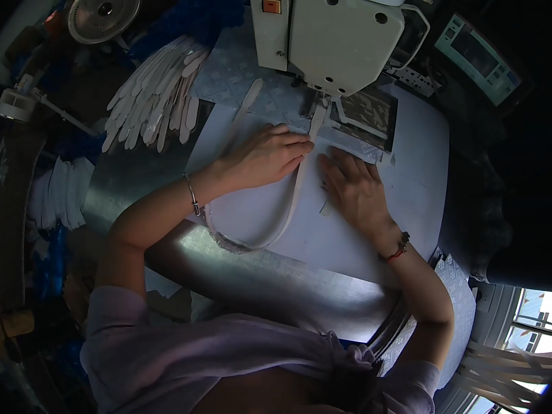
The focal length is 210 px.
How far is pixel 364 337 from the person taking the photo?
33.2 centimetres

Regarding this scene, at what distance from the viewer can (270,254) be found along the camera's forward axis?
342mm

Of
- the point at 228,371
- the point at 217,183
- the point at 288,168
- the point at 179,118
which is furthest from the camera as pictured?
the point at 179,118

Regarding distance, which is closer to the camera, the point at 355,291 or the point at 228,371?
the point at 228,371

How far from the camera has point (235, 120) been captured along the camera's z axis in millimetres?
359

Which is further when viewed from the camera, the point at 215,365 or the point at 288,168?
the point at 288,168

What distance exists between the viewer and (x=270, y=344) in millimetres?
212

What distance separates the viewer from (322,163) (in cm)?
35.1

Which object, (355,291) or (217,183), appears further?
(355,291)

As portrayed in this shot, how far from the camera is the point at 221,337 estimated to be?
206 mm

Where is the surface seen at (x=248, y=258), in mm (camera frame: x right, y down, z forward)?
(-45, 85, 342)

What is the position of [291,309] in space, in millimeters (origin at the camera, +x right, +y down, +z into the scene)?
(27, 180, 343)

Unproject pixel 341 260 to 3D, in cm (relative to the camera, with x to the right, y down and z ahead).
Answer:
(11.1, 9.1, 34.2)

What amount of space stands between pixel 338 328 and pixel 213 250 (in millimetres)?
271

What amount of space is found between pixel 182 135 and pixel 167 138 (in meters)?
0.039

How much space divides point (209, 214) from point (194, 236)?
49mm

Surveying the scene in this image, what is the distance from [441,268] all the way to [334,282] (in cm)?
23.4

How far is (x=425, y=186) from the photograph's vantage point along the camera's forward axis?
356mm

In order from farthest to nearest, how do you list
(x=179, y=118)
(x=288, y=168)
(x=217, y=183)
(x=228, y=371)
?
(x=179, y=118), (x=288, y=168), (x=217, y=183), (x=228, y=371)

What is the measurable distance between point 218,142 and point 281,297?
291 millimetres

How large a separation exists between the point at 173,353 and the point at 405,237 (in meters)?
0.339

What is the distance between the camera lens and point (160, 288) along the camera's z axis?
3.398 feet

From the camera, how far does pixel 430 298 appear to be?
23.3 centimetres
